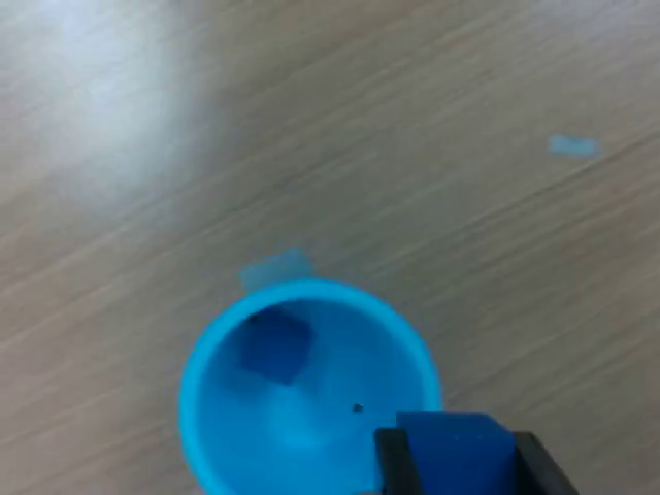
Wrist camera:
Q: Estimate how far point <38, 103> lies from point <453, 264> in the physical scene.
A: 21.1 cm.
Q: Next, the distance between point <250, 272> and point <315, 73>.
A: 10.1 cm.
Q: Can you tell if point <38, 103> is more than 20 cm away from the camera? Reply YES or NO.
A: YES.
Q: Tell me how far into the scene point <250, 272> sits, measured from the camera.
A: 30.8 cm.
Q: As seen in the photo, which lies farther from the camera: point <322, 294> or point <133, 152>?
A: Point <133, 152>.
Q: What is the distance between point <120, 99> and point <322, 294>, measured point to point?
A: 14.2 cm.
